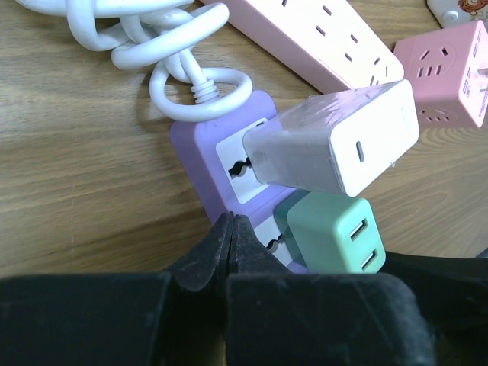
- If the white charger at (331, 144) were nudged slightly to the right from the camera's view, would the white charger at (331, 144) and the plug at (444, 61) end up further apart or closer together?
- closer together
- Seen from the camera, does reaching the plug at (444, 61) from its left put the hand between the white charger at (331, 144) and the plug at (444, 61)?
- yes
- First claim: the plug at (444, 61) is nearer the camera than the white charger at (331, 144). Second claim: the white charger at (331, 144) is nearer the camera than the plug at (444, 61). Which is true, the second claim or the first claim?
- the second claim
